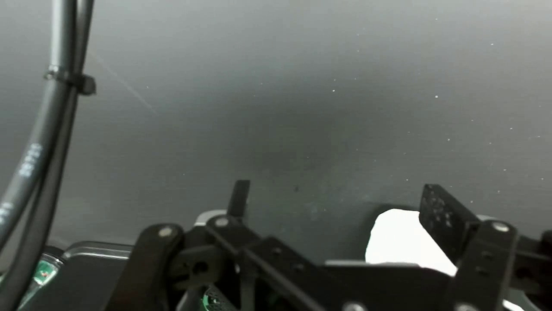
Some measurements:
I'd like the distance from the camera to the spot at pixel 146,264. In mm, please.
92 mm
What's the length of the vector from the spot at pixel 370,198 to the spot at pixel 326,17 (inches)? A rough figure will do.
10 in
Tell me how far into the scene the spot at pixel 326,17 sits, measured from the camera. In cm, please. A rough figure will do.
36 cm
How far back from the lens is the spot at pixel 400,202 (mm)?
450 mm
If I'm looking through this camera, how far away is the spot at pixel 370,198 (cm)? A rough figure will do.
45 cm
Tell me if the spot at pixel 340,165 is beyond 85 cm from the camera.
No
